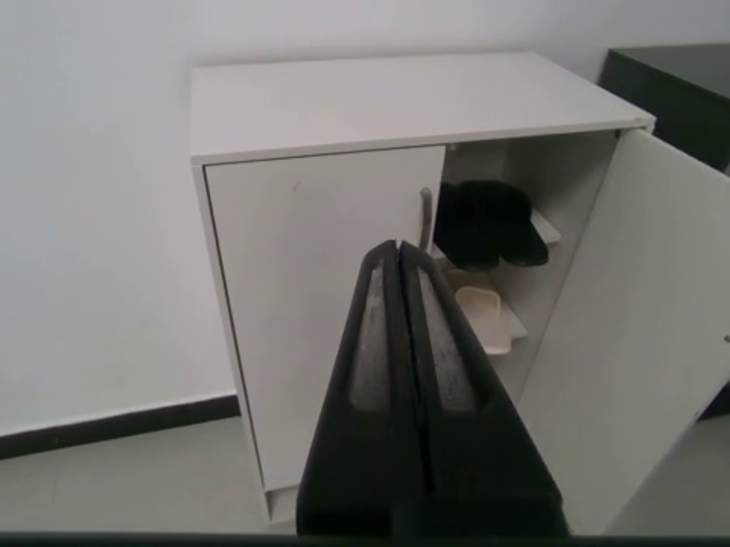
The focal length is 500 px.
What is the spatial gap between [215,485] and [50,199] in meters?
0.71

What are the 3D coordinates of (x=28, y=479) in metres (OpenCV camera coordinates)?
(-0.765, 0.468, 1.098)

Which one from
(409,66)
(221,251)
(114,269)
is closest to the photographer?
(221,251)

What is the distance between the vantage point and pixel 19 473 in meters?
1.11

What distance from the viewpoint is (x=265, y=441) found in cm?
82.1

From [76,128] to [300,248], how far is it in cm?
43.4

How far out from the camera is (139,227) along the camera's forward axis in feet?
2.85

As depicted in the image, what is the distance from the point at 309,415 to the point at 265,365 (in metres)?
0.17

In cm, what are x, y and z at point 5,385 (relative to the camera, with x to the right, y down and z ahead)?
(-74.5, 23.1, 100.4)

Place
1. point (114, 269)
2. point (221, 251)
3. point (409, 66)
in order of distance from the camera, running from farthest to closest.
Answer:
1. point (114, 269)
2. point (409, 66)
3. point (221, 251)

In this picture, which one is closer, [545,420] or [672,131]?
[672,131]

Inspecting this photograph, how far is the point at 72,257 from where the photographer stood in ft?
2.86

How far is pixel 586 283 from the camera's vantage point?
0.81m

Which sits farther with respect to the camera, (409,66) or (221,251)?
(409,66)

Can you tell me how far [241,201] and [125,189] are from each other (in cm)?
39.7

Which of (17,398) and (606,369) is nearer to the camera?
(606,369)

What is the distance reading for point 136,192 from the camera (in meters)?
0.83

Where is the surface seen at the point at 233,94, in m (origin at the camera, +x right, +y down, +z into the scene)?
(-0.169, -0.228, 0.634)

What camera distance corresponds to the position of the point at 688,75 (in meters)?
0.79

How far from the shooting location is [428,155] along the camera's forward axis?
578 millimetres

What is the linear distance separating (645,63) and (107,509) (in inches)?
54.04

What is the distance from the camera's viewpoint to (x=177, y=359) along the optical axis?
109.1cm

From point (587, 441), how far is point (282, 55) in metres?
0.83
